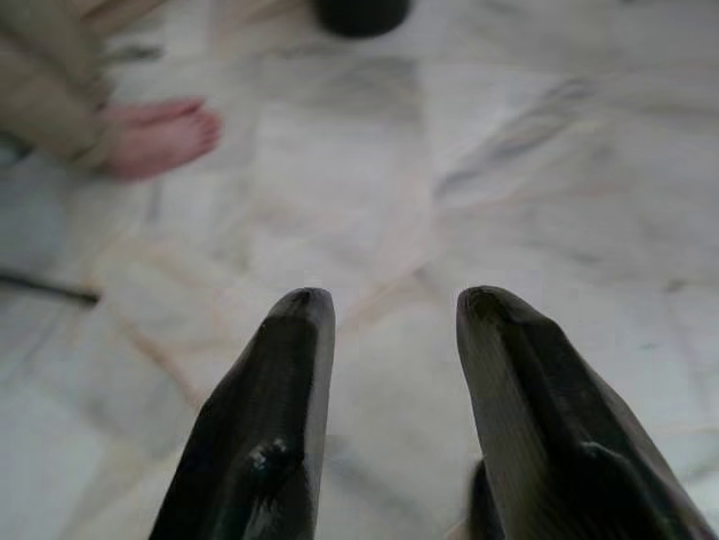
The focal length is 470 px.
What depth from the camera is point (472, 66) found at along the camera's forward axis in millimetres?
911

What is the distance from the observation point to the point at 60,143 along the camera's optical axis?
737 mm

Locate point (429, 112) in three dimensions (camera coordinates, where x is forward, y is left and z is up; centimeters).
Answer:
(87.7, -13.1, 29.8)

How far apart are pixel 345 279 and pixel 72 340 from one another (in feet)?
1.568

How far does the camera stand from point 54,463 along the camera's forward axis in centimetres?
74.1

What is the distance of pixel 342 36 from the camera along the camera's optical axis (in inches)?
38.54

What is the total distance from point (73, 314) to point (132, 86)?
0.516 m

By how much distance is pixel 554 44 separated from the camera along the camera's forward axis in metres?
0.916

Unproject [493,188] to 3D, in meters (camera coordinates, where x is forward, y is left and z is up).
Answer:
(0.817, -0.235, 0.145)

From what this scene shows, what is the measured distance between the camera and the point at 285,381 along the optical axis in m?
0.063

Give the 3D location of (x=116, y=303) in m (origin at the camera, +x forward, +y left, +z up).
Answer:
(0.798, 0.420, -0.058)

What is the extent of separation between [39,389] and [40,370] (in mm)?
32

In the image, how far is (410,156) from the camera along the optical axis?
84.6 cm

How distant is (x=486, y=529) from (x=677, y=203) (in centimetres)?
63.0

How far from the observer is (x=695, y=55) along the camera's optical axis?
87.6 centimetres

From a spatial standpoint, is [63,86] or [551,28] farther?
[551,28]

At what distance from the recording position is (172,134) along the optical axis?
86.9 centimetres

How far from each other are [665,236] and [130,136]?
95.6 centimetres

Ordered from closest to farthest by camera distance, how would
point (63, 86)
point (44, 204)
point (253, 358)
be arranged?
point (253, 358), point (63, 86), point (44, 204)

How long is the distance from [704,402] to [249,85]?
3.170 feet

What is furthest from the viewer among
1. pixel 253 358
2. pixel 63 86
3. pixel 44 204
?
pixel 44 204

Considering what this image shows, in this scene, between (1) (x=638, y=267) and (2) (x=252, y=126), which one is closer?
(1) (x=638, y=267)
